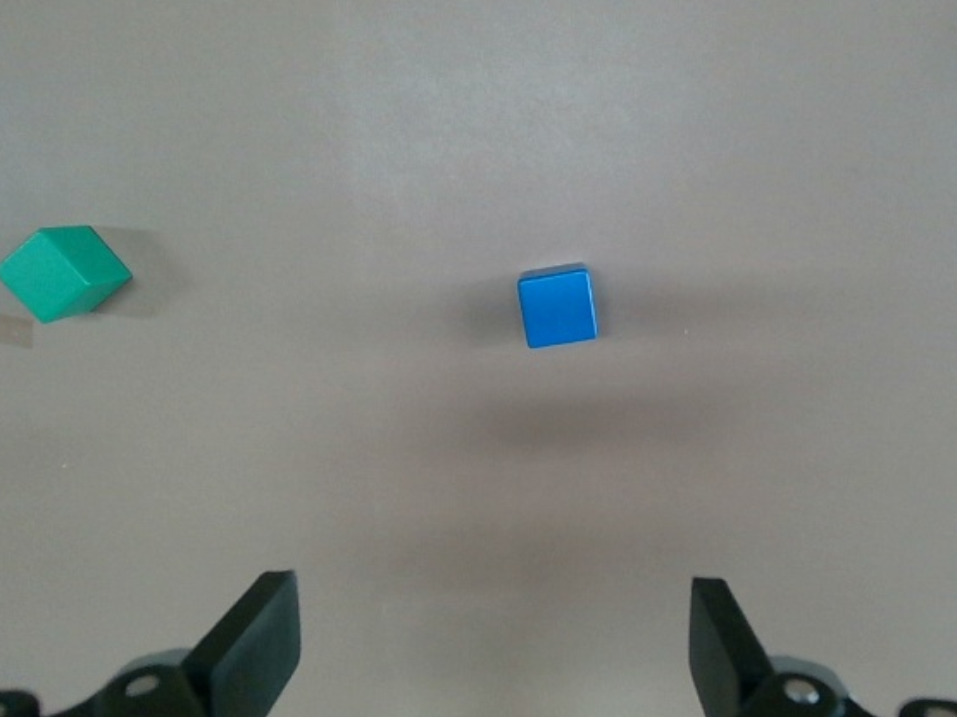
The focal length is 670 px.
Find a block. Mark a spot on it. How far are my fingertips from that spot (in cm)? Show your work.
Where the fingertips would meet: at (500, 590), depth ≈ 16.4 cm
Block: at (62, 271), depth ≈ 46.3 cm
Forward = object depth - fingertip depth = 46.3 - 16.4 = 29.9 cm
Right of the fingertips ≈ -32.7 cm
Down from the fingertips ≈ -11.3 cm
Distance = √(forward² + right² + down²) = √(29.9² + (-32.7)² + (-11.3)²) = 45.7 cm
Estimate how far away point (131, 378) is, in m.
0.53
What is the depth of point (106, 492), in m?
0.55
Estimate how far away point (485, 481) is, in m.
0.55
